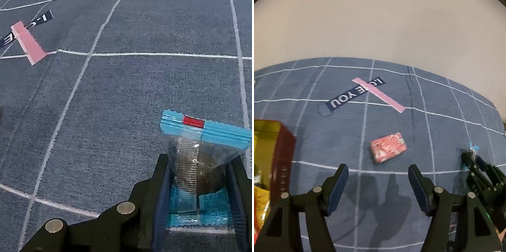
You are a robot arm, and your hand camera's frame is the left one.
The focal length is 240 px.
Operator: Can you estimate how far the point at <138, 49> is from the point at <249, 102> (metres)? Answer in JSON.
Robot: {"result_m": 0.101}
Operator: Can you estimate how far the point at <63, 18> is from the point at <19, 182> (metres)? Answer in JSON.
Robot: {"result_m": 0.194}
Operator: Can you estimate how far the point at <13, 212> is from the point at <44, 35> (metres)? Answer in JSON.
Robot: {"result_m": 0.186}
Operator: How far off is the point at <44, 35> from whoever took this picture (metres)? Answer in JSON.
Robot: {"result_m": 0.246}
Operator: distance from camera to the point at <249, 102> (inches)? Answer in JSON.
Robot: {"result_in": 5.5}
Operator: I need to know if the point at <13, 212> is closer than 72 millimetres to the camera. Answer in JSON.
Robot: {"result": false}
